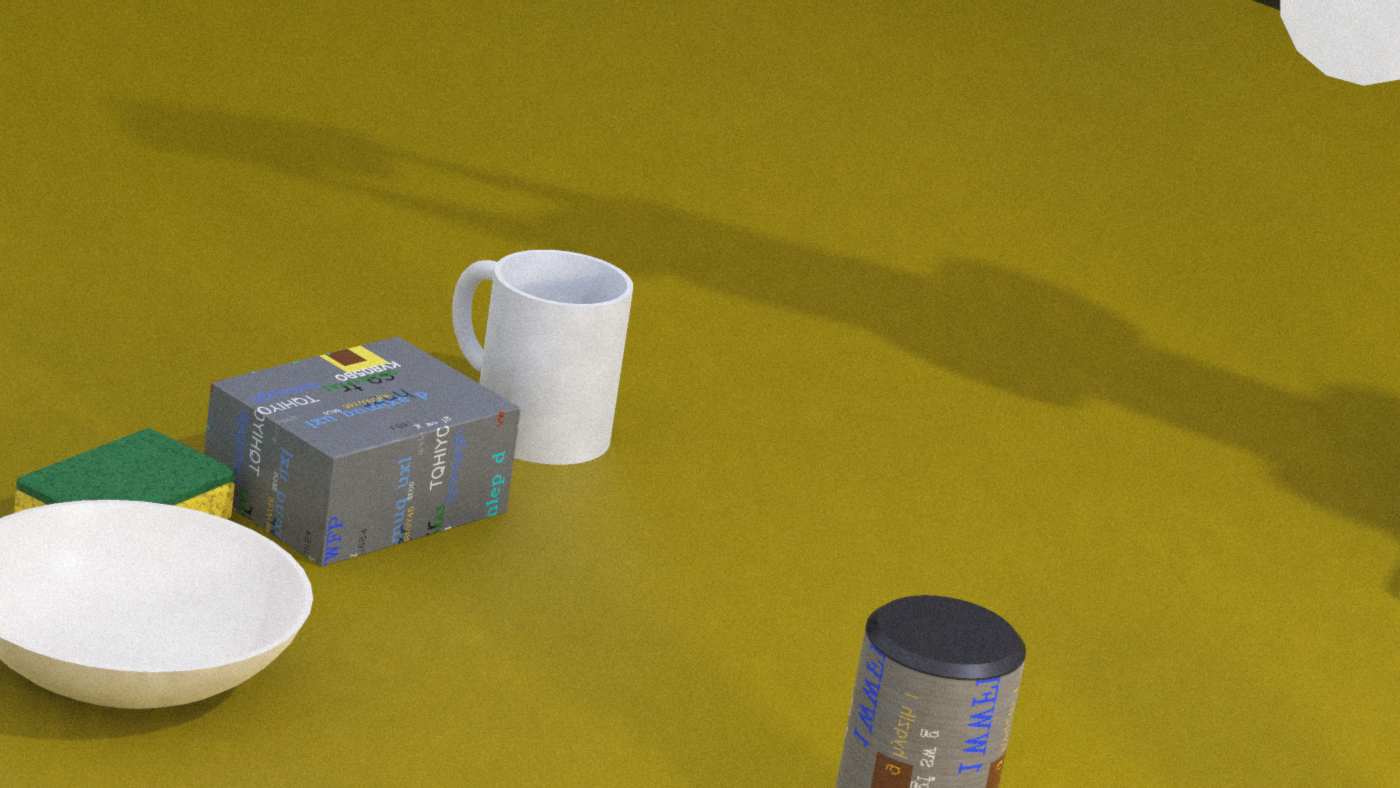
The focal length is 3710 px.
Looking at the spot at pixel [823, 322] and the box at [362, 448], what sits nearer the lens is the box at [362, 448].
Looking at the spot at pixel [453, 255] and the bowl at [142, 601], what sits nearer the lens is the bowl at [142, 601].
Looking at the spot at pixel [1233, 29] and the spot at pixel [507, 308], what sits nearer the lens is the spot at pixel [507, 308].
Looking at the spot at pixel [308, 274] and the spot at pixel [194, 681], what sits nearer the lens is the spot at pixel [194, 681].
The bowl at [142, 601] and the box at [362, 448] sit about 0.4 ft from each other.
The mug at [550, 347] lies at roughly 6.1 ft from the camera.
